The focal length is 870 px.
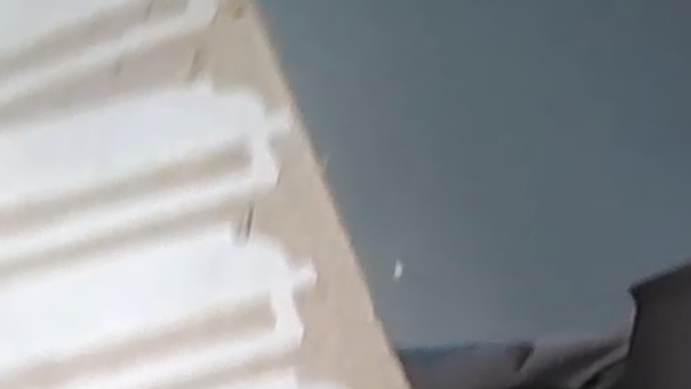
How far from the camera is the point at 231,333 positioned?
12.31 inches

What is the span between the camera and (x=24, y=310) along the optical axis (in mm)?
303

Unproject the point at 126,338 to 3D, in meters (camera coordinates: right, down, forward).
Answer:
(-0.078, 0.052, 0.305)

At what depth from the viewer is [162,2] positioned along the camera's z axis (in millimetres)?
355

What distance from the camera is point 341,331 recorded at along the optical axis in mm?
319

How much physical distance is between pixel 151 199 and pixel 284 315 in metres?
0.067

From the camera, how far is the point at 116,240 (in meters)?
0.317

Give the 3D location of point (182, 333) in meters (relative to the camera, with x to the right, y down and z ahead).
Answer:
(-0.058, 0.050, 0.310)

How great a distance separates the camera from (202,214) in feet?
1.076

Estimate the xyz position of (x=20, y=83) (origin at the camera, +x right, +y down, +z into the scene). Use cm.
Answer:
(-12.7, -4.5, 33.4)

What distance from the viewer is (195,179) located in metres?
0.333

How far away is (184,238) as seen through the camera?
1.059ft

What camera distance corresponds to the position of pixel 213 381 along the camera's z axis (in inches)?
12.01
